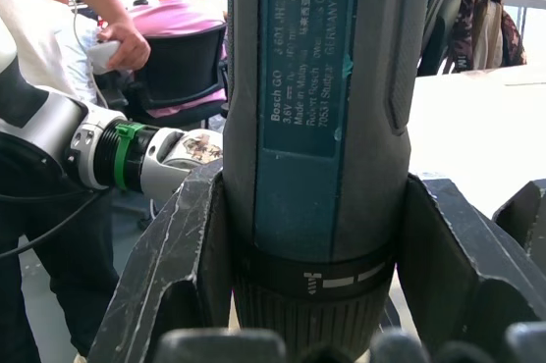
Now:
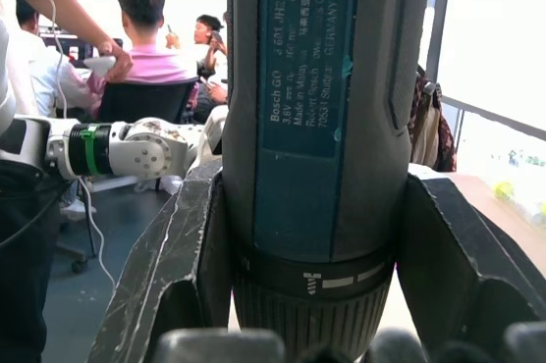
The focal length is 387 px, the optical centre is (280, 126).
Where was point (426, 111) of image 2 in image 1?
[485, 7]
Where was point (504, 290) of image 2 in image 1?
on the gripper
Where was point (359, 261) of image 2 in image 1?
on the gripper
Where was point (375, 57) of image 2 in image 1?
on the gripper
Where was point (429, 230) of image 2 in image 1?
on the gripper
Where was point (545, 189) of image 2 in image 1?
out of view
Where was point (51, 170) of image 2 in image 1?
moved
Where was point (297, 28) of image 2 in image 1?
moved
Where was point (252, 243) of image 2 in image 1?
on the gripper
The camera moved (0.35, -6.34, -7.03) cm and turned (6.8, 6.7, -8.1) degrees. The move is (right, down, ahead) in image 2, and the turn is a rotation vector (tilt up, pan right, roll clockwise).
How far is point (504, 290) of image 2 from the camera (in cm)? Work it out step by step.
Same point in image 1: it moves with the camera, so can't triangulate
Depth ≈ 5.6 cm
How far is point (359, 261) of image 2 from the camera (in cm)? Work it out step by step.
Same point in image 1: it moves with the camera, so can't triangulate
Depth ≈ 7.5 cm
